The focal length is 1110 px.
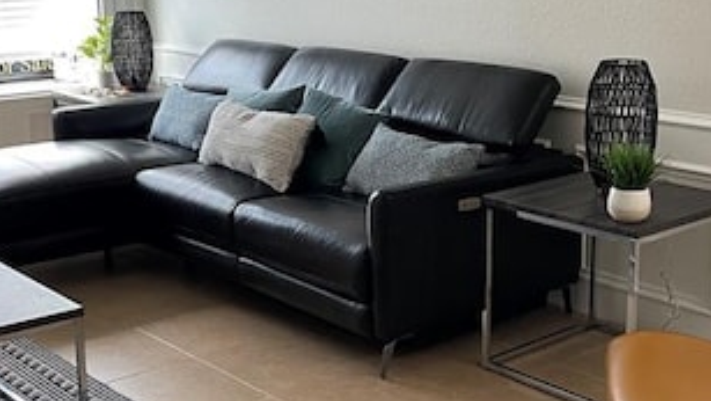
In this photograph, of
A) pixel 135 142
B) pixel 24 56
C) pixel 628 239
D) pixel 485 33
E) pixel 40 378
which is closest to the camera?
pixel 628 239

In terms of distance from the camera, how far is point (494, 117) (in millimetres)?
3867

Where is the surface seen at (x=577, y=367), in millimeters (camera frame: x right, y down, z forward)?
(730, 546, 3642)

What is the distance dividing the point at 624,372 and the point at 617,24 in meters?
1.62

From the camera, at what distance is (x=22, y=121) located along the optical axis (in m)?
5.99

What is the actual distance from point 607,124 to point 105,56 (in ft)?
10.4

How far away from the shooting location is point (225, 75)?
5166 millimetres

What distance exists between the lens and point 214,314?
4203mm

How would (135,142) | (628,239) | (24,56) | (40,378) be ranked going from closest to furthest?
(628,239) < (40,378) < (135,142) < (24,56)

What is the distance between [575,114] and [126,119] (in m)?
2.24

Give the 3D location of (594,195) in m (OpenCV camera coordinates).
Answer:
(0.74, -0.01, 3.42)

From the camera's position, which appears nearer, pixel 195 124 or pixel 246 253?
pixel 246 253

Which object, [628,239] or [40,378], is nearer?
[628,239]

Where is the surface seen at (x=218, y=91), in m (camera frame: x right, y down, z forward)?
(-0.63, -0.51, 5.16)

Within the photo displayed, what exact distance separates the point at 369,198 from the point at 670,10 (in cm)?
116

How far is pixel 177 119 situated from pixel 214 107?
8.3 inches

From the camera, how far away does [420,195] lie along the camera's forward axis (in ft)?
11.3

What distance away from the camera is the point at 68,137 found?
508 cm

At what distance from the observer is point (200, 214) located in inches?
165

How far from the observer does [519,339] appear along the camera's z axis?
3.88 meters

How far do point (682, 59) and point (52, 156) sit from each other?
8.45ft

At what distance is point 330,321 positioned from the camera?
367cm

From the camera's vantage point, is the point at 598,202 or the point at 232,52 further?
the point at 232,52
